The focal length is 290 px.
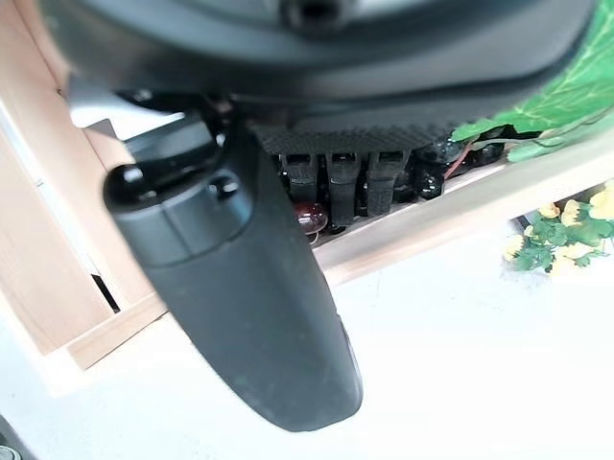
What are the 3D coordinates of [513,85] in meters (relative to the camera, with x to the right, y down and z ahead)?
(0.035, -0.026, 0.048)

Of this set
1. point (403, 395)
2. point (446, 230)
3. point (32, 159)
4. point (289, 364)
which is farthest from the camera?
point (403, 395)

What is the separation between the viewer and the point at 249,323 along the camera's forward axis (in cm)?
6.2

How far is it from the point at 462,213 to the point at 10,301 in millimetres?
266

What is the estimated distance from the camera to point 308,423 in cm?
8.3

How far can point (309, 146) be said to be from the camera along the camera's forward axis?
3.05 inches

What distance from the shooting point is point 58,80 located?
24.6 cm

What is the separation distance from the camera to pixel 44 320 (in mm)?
191

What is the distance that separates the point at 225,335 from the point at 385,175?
0.084m

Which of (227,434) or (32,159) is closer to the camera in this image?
(32,159)

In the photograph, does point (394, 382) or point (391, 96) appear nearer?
point (391, 96)

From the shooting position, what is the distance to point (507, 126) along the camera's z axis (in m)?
0.170

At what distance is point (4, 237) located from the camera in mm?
190

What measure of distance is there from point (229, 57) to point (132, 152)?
24 millimetres

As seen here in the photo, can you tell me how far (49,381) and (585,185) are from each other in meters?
0.303

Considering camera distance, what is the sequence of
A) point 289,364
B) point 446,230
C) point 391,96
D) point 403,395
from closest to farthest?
point 391,96 < point 289,364 < point 446,230 < point 403,395

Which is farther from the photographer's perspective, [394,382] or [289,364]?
[394,382]

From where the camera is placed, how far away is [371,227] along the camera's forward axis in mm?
157

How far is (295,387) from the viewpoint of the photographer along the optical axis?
0.246ft

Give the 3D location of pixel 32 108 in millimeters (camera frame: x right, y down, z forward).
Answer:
(-220, -105, 229)

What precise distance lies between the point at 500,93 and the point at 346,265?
0.088 metres

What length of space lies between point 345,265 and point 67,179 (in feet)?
0.808

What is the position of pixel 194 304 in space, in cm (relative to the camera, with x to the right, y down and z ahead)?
(-2.2, 1.3, 5.7)
